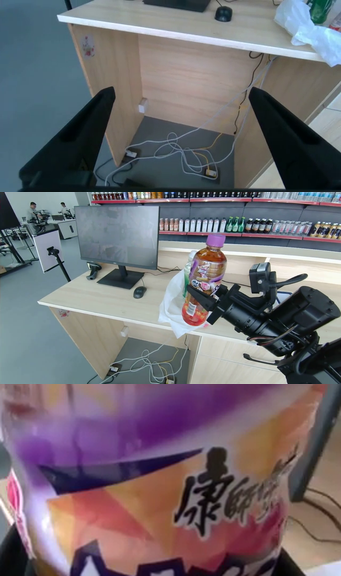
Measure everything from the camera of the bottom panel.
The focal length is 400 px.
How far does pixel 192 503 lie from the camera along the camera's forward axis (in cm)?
6.5

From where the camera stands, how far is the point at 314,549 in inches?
22.96

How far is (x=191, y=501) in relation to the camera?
0.212ft

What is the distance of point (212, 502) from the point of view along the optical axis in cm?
6.6

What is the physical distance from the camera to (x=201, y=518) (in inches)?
2.61

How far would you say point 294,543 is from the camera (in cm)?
59.8
